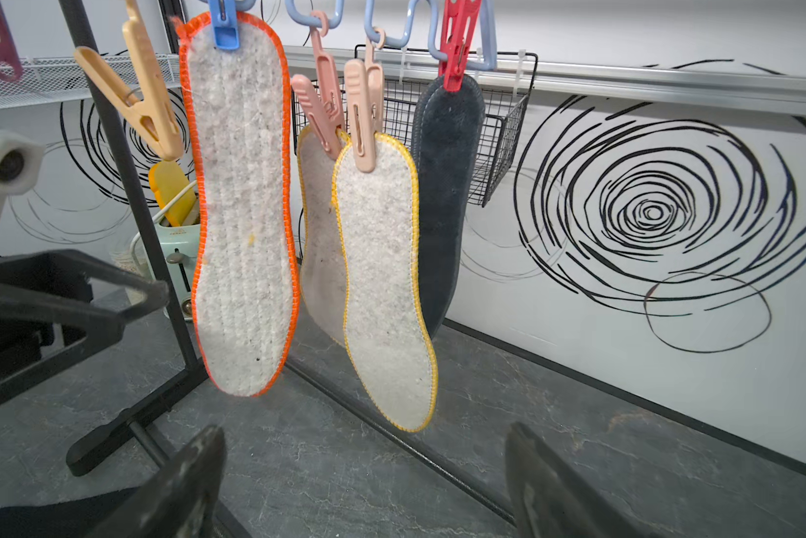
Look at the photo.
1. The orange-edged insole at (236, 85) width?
roughly 55mm
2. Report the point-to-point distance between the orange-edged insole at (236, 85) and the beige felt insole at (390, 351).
roughly 194mm
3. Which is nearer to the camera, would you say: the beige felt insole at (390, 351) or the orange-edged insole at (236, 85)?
the orange-edged insole
